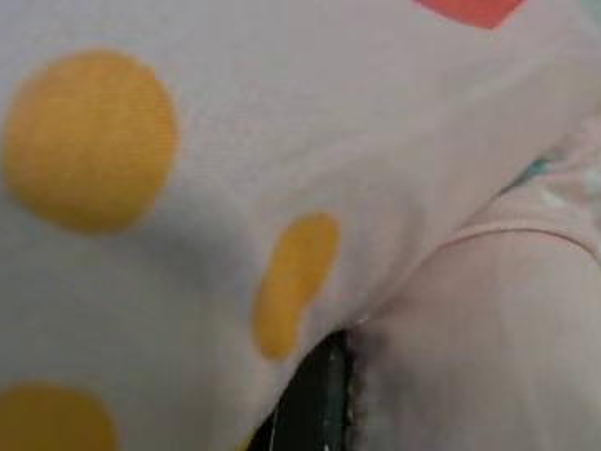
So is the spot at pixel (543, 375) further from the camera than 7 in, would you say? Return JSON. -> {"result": false}
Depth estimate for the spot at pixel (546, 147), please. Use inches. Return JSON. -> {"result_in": 4.2}
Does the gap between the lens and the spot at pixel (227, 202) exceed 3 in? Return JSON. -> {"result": false}
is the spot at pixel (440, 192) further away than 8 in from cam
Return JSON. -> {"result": false}
